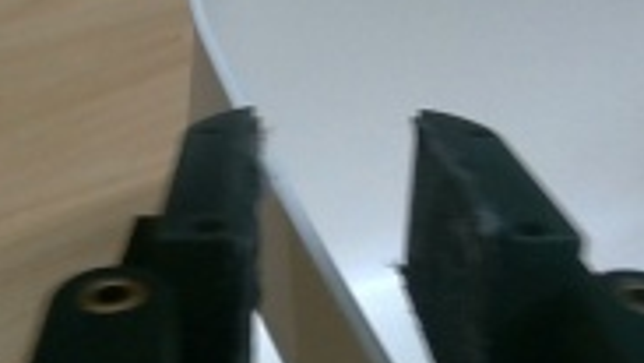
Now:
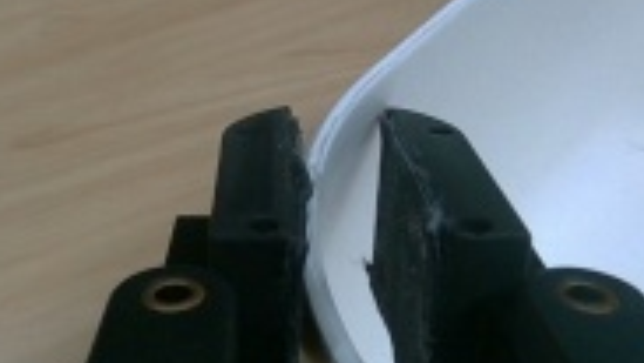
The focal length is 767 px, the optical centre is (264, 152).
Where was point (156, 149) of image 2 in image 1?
[78, 229]
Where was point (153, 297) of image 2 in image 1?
on the gripper
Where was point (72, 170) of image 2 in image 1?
out of view
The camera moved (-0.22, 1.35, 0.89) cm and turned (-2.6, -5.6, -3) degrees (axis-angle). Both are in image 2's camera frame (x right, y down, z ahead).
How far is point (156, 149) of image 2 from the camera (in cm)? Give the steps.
Same point in image 1: (78, 229)
Lens distortion: small
Without the rotation = (78, 229) rotated by (2.6, 5.6, 3) degrees = (153, 185)
Disparity in y = 185 - 149 = 36 px
Pixels from centre = 185 - 152 = 33 px
Depth = (focal length × move down - pixels from centre × move ahead) / disparity = (767 × 1.35 - 33 × 0.89) / 36 = (1035.45 - 29.37) / 36 = 1006.08 / 36 = 27.9 cm
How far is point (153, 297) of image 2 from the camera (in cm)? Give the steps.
Same point in image 1: it moves with the camera, so can't triangulate
Depth ≈ 7.3 cm
